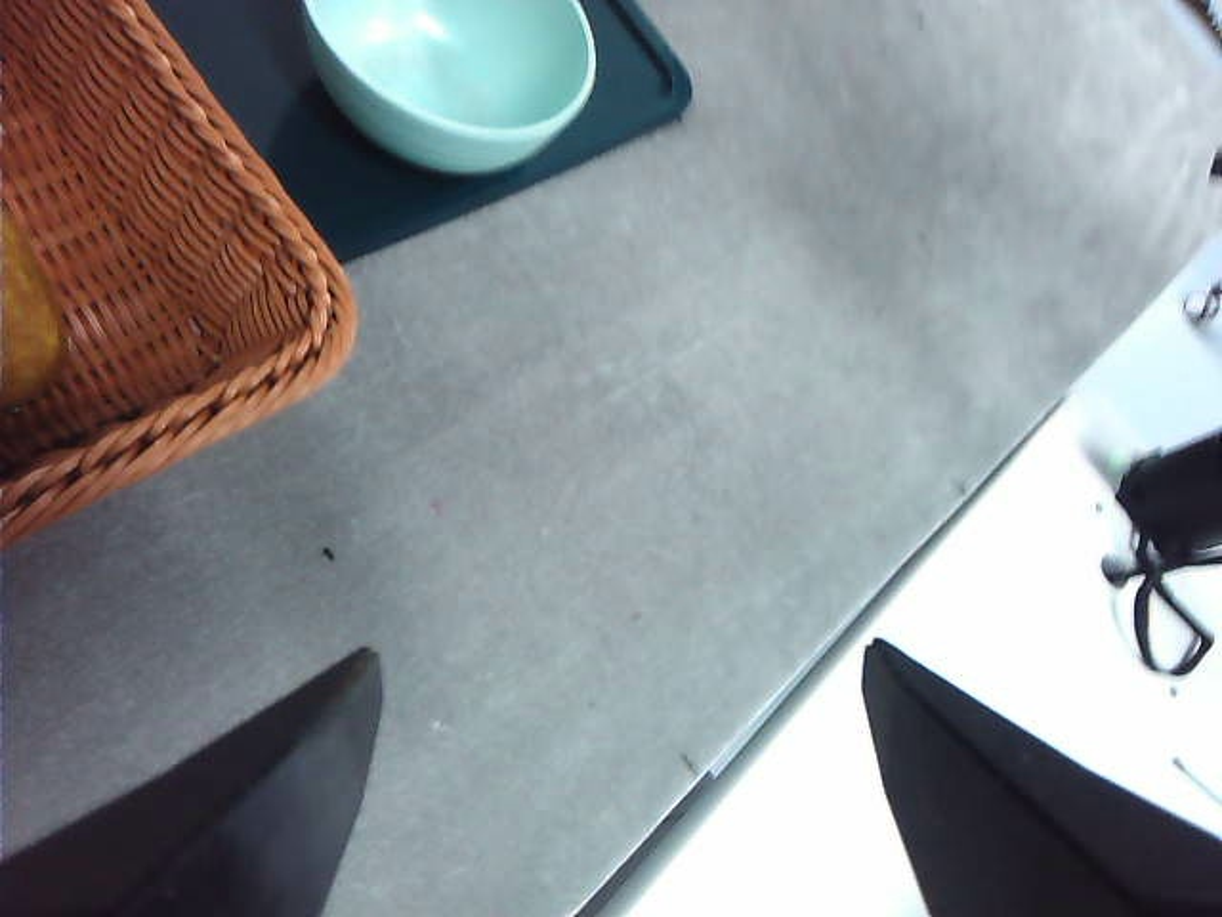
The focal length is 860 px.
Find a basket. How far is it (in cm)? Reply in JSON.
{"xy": [210, 310], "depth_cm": 30.3}
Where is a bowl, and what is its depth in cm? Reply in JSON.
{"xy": [461, 86], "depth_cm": 40.8}
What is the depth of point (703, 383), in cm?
41.0
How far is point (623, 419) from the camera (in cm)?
38.3
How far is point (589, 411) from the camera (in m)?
0.38
